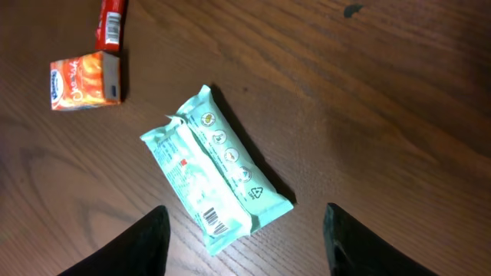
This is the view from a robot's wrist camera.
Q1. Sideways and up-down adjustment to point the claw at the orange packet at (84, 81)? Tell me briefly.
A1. 16 centimetres left and 2 centimetres up.

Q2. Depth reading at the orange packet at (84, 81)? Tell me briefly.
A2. Roughly 25 centimetres from the viewpoint.

